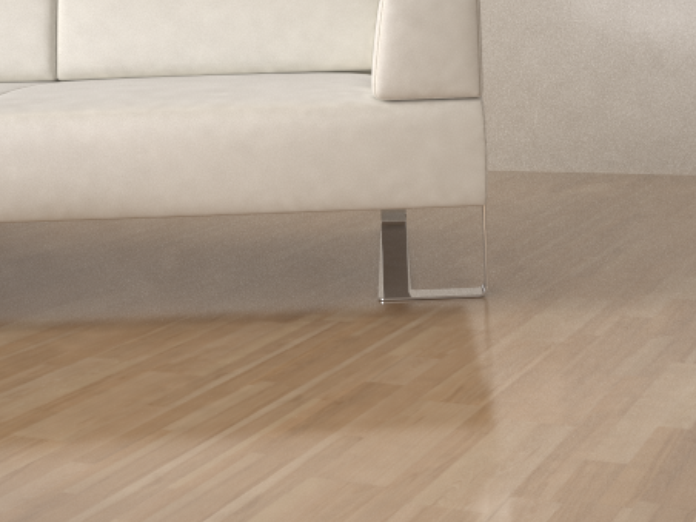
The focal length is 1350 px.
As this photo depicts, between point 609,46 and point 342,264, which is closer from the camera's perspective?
point 342,264

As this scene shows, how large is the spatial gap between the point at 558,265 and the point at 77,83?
1028 mm

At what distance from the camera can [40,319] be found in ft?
8.21

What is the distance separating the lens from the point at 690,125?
3.91m

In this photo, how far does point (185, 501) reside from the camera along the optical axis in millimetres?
1601

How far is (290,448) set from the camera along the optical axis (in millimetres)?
1755

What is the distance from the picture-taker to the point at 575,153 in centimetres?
408

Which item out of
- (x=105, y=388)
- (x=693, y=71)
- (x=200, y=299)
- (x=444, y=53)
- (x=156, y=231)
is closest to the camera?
(x=105, y=388)

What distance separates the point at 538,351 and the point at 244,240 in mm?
1190

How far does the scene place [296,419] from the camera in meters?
1.87

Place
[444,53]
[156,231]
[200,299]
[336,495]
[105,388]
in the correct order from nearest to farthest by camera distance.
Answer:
[336,495]
[105,388]
[444,53]
[200,299]
[156,231]

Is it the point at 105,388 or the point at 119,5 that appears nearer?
the point at 105,388

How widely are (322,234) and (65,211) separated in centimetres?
96

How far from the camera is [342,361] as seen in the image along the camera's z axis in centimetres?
214

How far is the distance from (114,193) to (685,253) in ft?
3.95

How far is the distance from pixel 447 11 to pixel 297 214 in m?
1.32

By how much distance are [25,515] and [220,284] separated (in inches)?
46.2

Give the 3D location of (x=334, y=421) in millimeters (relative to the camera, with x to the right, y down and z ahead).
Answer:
(-16, 204, 1854)

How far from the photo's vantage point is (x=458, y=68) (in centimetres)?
229

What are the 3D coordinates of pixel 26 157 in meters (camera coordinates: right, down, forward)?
(-0.55, -0.18, 2.34)

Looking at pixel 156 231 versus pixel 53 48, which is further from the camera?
pixel 156 231

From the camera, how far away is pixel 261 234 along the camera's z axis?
10.7ft

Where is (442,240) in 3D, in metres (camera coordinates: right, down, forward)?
(0.21, -0.05, 3.08)
